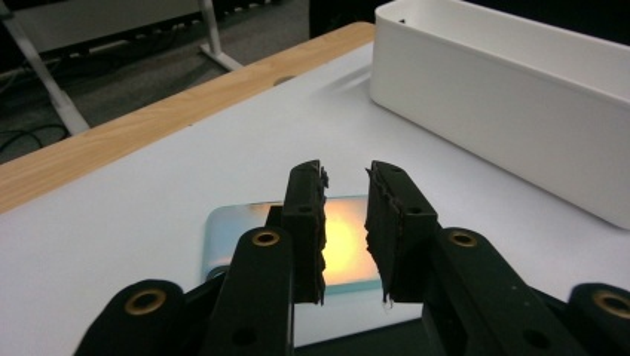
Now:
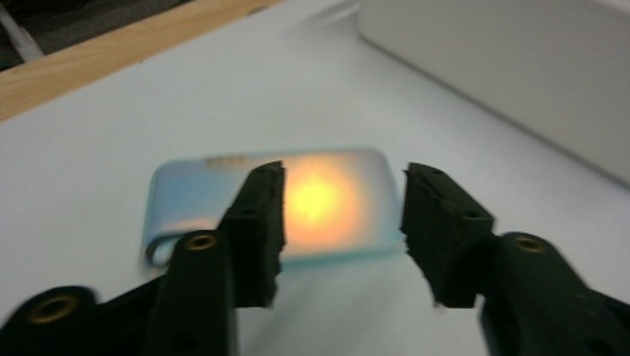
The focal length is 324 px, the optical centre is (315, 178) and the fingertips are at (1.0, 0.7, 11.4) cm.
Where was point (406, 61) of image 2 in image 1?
[412, 120]
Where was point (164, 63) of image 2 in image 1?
[209, 126]
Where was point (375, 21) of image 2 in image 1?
[383, 86]
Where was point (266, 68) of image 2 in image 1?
[294, 129]
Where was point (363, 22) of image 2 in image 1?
[373, 88]
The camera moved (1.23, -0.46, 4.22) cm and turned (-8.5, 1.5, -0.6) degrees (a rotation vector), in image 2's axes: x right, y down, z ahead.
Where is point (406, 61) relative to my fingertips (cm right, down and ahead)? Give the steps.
In image 1: (412, 120)
Lens distortion: small
Corrected for the turn = (412, 120) rotated by (8.5, -1.5, 0.6) degrees = (407, 70)
Disparity in y = 70 - 61 = 9 px, too small to triangulate
Estimated depth ≈ 28.1 cm
Right of the camera = (x - centre x) * depth / focal length = (406 - 315) * 28.1 / 324 = 7.9 cm
Down from the camera = (y - centre y) * depth / focal length = (61 - 178) * 28.1 / 324 = -10.1 cm
Offset = (right, down, depth) - fingertips = (7.9, -10.1, 28.1) - (1.0, 0.7, 11.4) = (6.9, -10.8, 16.7) cm
Between the fingers? no
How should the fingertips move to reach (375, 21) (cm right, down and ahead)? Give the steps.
In image 1: (383, 86)
Lens distortion: small, but there's too little parallax to triangulate reliably
Estimated depth ≈ 27.6 cm
Right of the camera ≈ 5.2 cm
Down from the camera ≈ -13.5 cm
Offset = (right, down, depth) - fingertips = (5.2, -13.5, 27.6) - (1.0, 0.7, 11.4) = (4.2, -14.2, 16.2) cm
Between the fingers? no
